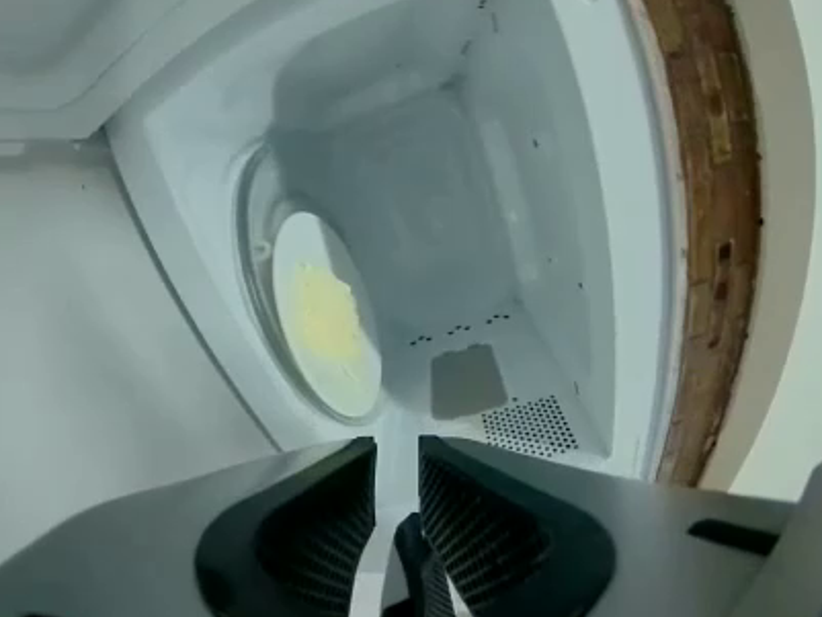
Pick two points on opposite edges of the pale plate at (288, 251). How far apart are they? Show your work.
True size ≈ 15.7 cm
Opposite edges: (291, 213), (354, 423)
Size in the image = √((354 − 291)² + (423 − 213)²) = 219 px
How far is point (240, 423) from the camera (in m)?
0.17
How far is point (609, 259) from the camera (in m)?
0.12
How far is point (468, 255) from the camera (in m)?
0.36
